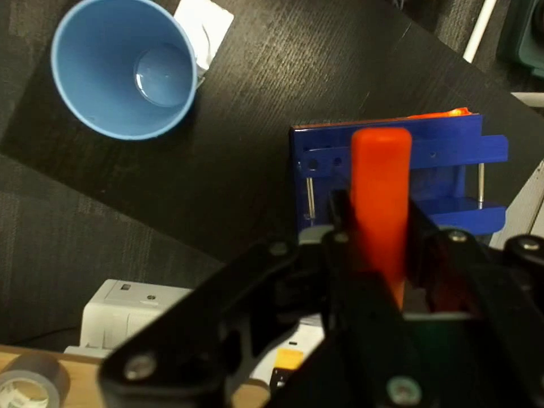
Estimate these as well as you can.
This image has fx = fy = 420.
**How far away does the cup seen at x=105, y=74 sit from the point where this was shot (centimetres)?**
34.7

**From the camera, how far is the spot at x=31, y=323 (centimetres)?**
153.6

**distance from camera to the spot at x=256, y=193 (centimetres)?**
45.9

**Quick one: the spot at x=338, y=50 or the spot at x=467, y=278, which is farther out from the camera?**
spot at x=338, y=50

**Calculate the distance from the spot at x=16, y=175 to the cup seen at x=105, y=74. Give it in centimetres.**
129.3

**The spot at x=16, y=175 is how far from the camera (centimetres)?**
143.4

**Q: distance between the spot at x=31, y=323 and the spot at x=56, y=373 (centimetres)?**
89.5

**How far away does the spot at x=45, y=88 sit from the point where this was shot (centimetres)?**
42.7

